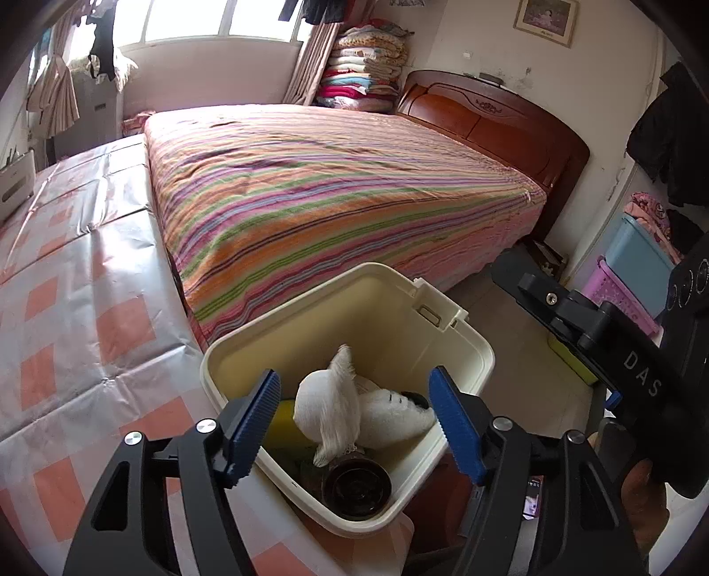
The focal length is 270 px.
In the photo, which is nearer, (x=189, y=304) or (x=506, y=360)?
(x=189, y=304)

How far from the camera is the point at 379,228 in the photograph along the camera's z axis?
0.420 metres

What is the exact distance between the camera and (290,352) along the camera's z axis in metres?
0.242

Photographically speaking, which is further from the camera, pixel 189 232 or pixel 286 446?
pixel 189 232

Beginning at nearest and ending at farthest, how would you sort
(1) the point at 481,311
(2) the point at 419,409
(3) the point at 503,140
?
(2) the point at 419,409, (1) the point at 481,311, (3) the point at 503,140

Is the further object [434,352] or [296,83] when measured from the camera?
[296,83]

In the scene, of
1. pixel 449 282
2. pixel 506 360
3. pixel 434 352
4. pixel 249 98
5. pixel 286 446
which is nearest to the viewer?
pixel 286 446

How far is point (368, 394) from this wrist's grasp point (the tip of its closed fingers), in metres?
0.115

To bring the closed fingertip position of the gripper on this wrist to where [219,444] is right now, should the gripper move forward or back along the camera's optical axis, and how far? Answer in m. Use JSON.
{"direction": "back", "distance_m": 0.063}

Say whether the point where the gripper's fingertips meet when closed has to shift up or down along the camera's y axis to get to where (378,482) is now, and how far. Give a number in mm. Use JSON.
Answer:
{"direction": "down", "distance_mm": 73}

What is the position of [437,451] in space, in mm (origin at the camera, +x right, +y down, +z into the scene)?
(56, 103, 159)

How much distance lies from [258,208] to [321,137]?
515mm

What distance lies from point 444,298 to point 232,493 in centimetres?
25.6

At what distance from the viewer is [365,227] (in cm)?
39.7

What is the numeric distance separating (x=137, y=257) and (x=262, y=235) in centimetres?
15.1

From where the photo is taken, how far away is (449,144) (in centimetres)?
145.5

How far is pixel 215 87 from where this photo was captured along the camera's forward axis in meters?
1.685

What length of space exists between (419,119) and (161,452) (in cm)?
250.1

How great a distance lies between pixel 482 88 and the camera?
1.488 m

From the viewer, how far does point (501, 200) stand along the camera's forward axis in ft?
2.667

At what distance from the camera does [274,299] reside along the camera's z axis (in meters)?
0.318

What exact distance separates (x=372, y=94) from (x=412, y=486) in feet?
8.835

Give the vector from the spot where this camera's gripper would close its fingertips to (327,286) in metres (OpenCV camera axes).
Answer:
(-0.024, -0.048, 0.118)

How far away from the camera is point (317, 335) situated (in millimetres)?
262

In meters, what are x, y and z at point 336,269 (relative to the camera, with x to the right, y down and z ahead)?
(-0.026, -0.045, 0.388)

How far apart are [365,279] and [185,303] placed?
19.7 cm

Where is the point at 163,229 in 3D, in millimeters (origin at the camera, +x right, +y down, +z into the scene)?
(-304, -114, 345)
